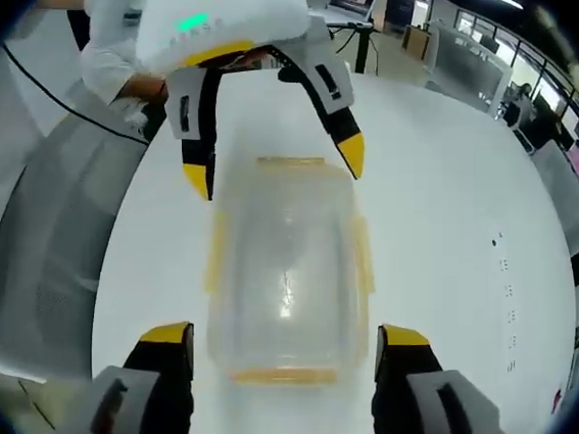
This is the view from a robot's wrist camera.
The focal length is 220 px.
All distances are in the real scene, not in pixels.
What is the distance between the spot at pixel 413,73 and the spot at pixel 447,251, measured point to point?

around 312.6cm

Is the spot at pixel 233,299 further away from the camera than the spot at pixel 400,344? Write 1 for yes and 0 for no.

1

distance from camera to the spot at pixel 353,114?

around 34.9cm

The spot at pixel 424,140 is how far from the camera?

around 32.1cm

Estimate the camera's range to the spot at pixel 413,73.

around 208.6cm

